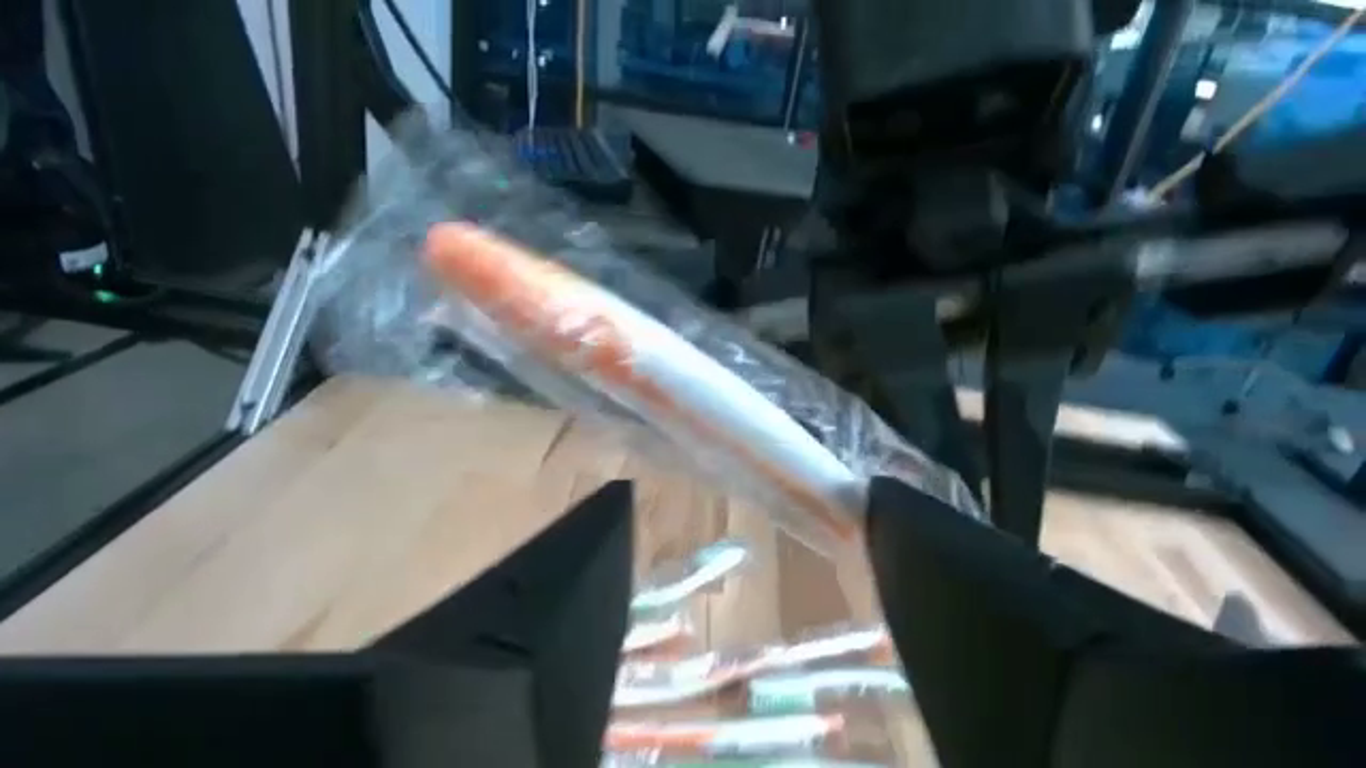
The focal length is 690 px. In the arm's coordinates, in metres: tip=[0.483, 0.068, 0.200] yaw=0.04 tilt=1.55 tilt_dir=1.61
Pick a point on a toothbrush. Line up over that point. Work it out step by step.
Toothbrush: at (562, 316)
Going straight down, the gripper lands at: (759, 500)
Error right in the picture: about -0.035 m
Error up in the picture: about 0.014 m
Picture right, in the arm's axes = (cos(yaw), sin(yaw)) = (cos(0.04), sin(0.04)) = (0.999, 0.040)
Picture up, in the arm's axes = (-sin(yaw), cos(yaw)) = (-0.040, 0.999)
Move = error right * picture right + error up * picture up = -0.035 * (0.999, 0.040) + 0.014 * (-0.040, 0.999) = (-0.036, 0.013) m
Target = tip + move = (0.483, 0.068) + (-0.036, 0.013) = (0.447, 0.081) m
Distance to move = sqrt((-0.036)^2 + 0.013^2) = 0.038 m
Lined up before moving (within 0.02 m)? 0.038 >= 0.02, so no
